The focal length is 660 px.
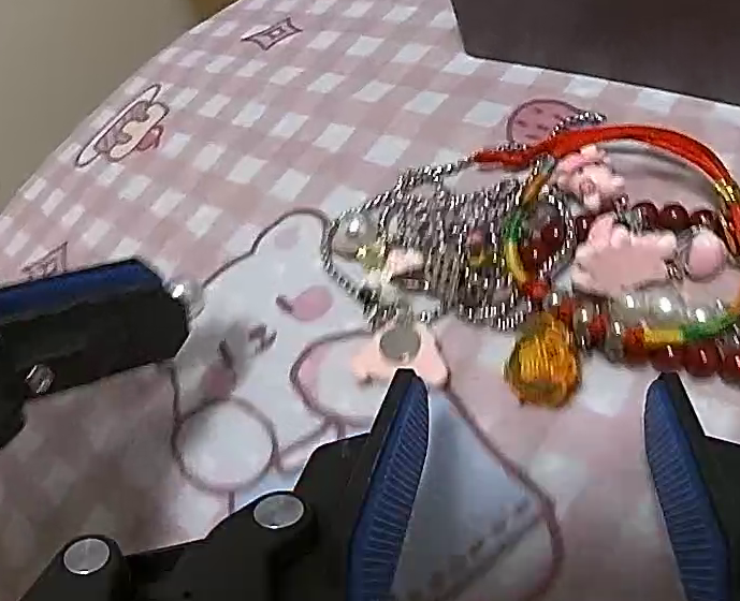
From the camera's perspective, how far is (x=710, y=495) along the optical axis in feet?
0.258

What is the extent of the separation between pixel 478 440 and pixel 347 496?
0.056m

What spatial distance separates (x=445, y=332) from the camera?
15.9 cm

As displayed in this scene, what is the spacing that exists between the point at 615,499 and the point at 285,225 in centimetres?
12.6

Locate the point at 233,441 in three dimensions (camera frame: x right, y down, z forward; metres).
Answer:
(-0.035, 0.035, 0.163)

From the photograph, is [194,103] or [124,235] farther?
[194,103]

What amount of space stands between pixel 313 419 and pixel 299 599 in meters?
0.085

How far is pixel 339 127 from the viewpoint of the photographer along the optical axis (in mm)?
224

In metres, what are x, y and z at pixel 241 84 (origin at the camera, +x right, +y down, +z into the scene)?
(-0.057, -0.088, 0.266)

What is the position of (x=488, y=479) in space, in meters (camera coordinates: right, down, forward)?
(0.023, 0.038, 0.134)

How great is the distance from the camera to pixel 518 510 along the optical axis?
0.419 ft

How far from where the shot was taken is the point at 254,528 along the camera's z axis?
0.082 m

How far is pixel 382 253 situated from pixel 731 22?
114 mm

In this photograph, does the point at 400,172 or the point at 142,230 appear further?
the point at 142,230

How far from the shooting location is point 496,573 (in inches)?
4.80

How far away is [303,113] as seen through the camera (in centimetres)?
23.6

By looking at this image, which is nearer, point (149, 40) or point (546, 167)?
point (546, 167)

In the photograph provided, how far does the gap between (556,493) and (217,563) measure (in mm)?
76

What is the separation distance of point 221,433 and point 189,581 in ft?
0.283

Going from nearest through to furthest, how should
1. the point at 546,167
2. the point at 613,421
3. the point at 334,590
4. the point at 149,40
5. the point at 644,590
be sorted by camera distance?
the point at 334,590 < the point at 644,590 < the point at 613,421 < the point at 546,167 < the point at 149,40

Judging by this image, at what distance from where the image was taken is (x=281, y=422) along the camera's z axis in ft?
0.530

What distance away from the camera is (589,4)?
17.3 cm

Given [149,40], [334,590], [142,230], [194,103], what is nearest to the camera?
[334,590]
